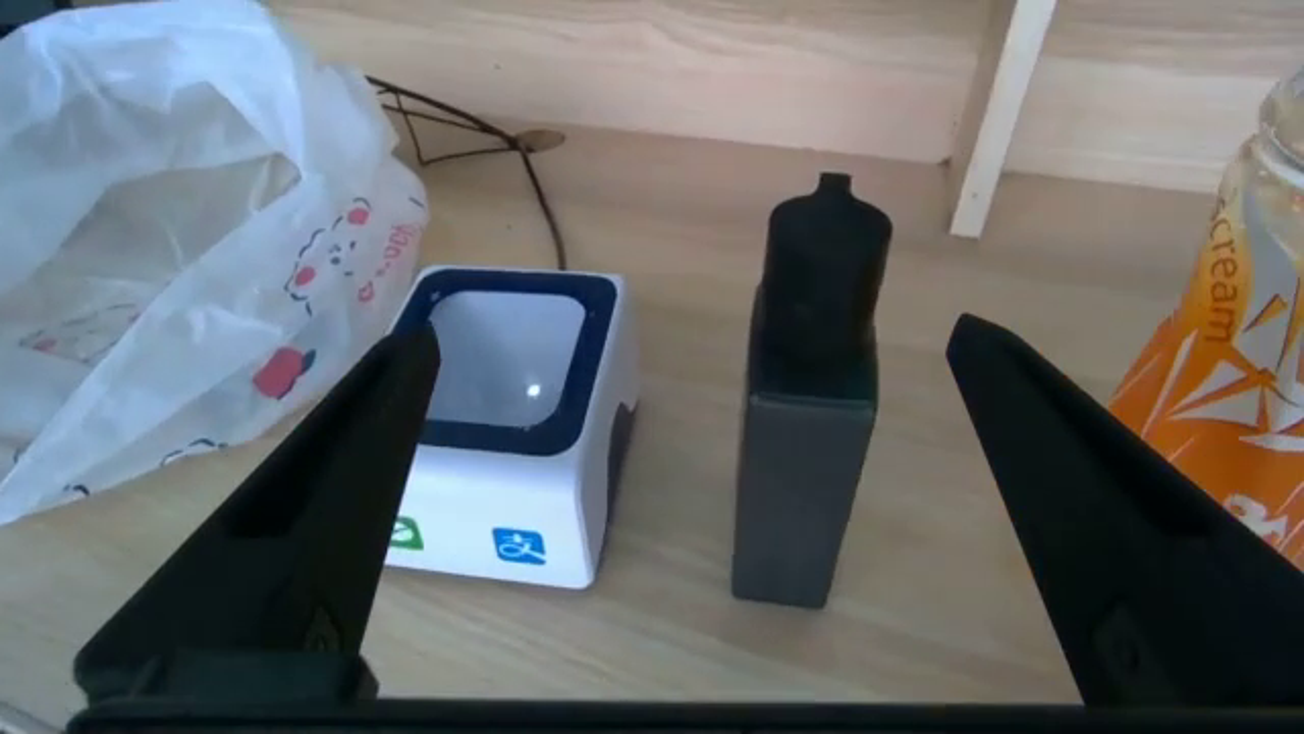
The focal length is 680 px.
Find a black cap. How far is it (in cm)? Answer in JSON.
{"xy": [826, 276], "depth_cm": 16.9}
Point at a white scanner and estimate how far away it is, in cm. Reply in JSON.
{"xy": [510, 441], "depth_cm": 23.1}
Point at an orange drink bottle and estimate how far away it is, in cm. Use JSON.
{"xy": [1245, 388], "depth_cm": 16.2}
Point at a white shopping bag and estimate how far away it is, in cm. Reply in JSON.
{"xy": [166, 243], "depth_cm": 45.4}
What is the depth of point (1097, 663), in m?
0.084
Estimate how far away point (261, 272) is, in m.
0.313
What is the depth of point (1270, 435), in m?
0.161
